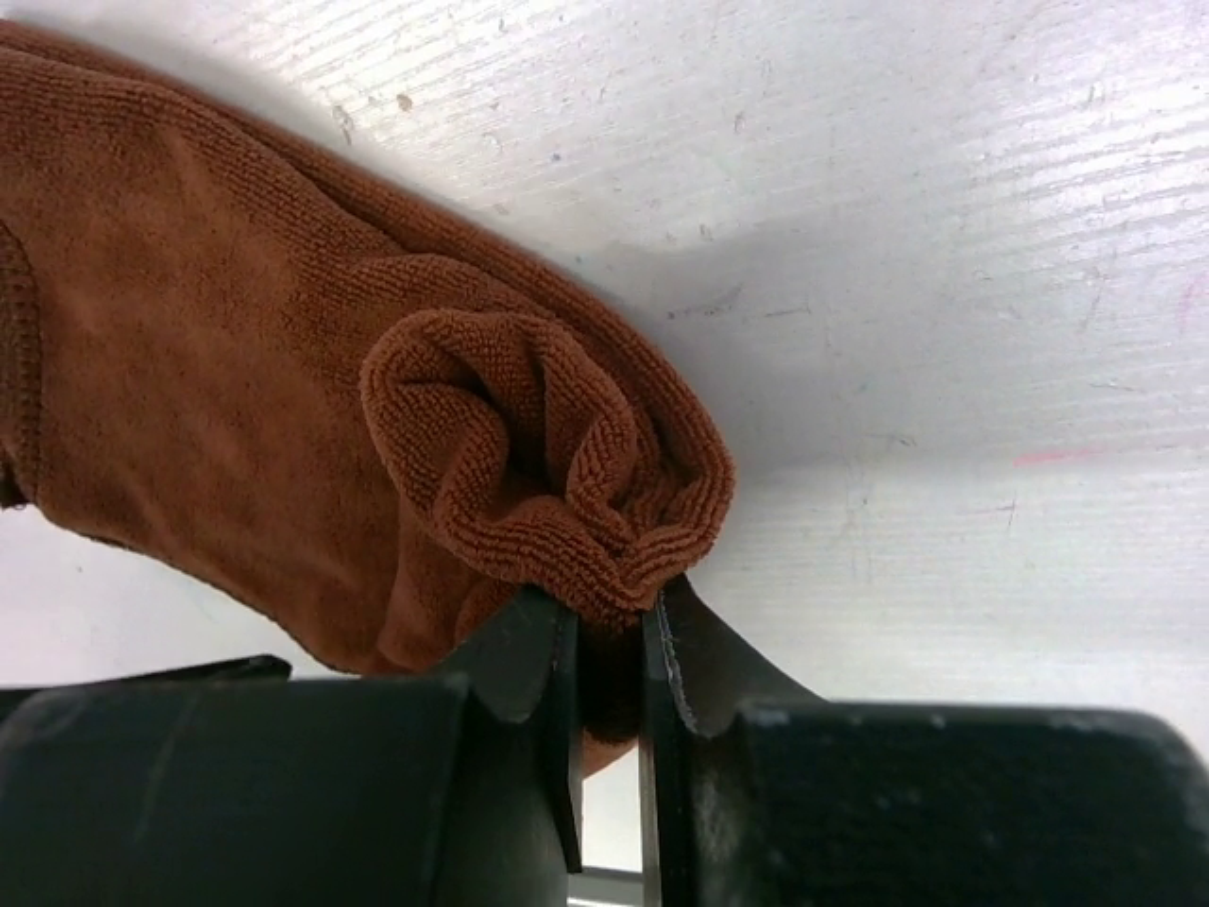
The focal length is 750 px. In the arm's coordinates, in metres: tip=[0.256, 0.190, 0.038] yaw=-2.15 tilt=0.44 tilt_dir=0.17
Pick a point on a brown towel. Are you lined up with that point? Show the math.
Brown towel: at (291, 386)
Spot straight below the gripper: (654, 476)
Error right in the picture ≈ -0.079 m
Error up in the picture ≈ 0.021 m
Picture right, in the arm's axes = (cos(yaw), sin(yaw)) = (cos(-2.15), sin(-2.15)) = (-0.547, -0.837)
Picture up, in the arm's axes = (-sin(yaw), cos(yaw)) = (0.837, -0.547)
Move = error right × picture right + error up × picture up = -0.079 × (-0.547, -0.837) + 0.021 × (0.837, -0.547) = (0.061, 0.055) m
Target = tip + move = (0.256, 0.190) + (0.061, 0.055) = (0.317, 0.245) m
Distance to move = √(0.061² + 0.055²) = 0.082 m
Lined up (within 0.02 m)? 0.082 ≥ 0.02, so no
